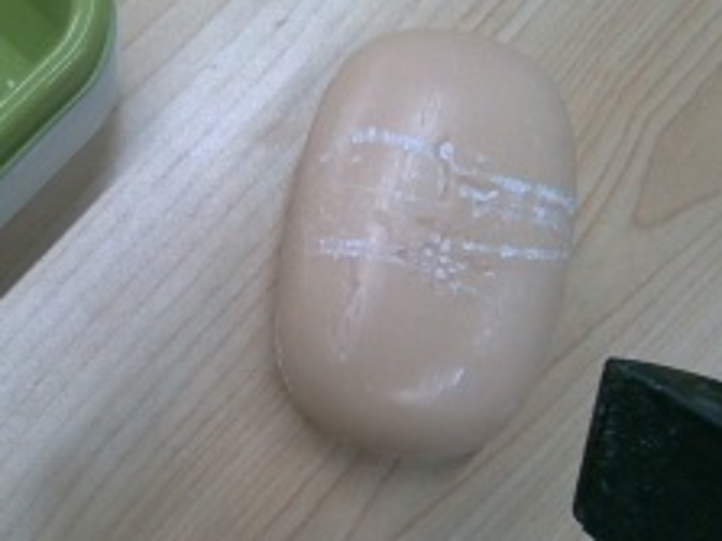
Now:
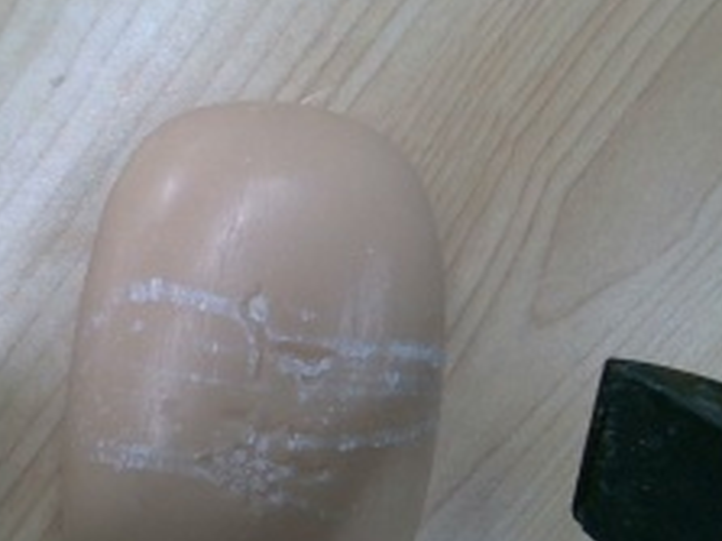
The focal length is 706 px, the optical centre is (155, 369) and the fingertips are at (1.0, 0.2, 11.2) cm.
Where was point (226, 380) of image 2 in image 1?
[421, 198]
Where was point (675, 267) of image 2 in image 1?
out of view
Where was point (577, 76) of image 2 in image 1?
[670, 49]
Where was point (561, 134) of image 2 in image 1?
[658, 88]
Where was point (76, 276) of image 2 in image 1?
[285, 159]
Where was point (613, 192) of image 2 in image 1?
[698, 134]
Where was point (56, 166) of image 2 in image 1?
[275, 81]
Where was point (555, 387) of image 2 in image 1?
[651, 276]
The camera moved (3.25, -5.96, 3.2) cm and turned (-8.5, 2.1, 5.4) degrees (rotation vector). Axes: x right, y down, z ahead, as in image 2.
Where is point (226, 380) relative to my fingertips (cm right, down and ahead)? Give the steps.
Match in image 1: (421, 198)
Lens distortion: small
Without the rotation = (421, 198) rotated by (8.5, -2.1, -5.4) degrees = (382, 61)
Disparity in y = 61 - 380 = -319 px
Pixels from centre = 61 - 369 = -308 px
Depth = (focal length × move down - pixels from centre × move ahead) / disparity = (706 × (-5.96) - (-308) × 3.2) / (-319) = (-4207.76 - (-985.6)) / (-319) = -3222.16 / (-319) = 10.1 cm
Right of the camera = (x - centre x) × depth / focal length = (226 - 155) × 10.1 / 706 = 1.0 cm
Down from the camera = (y - centre y) × depth / focal length = (380 - 369) × 10.1 / 706 = 0.2 cm
From the fingertips = (right, down, depth) - fingertips = (1.0, 0.2, 10.1) - (1.0, 0.2, 11.2) = (0.0, 0.0, -1.1) cm
Between the fingers? yes
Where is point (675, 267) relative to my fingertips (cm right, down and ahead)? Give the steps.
Match in image 1: out of view, so can't triangulate
Depth by eye ≈ 12.9 cm
Right of the camera = (x - centre x) × depth / focal length = (675 - 155) × 12.9 / 706 = 9.5 cm
Down from the camera = (y - centre y) × depth / focal length = (267 - 369) × 12.9 / 706 = -1.9 cm
From the fingertips = (right, down, depth) - fingertips = (9.5, -1.9, 12.9) - (1.0, 0.2, 11.2) = (8.5, -2.1, 1.7) cm
Between the fingers? no
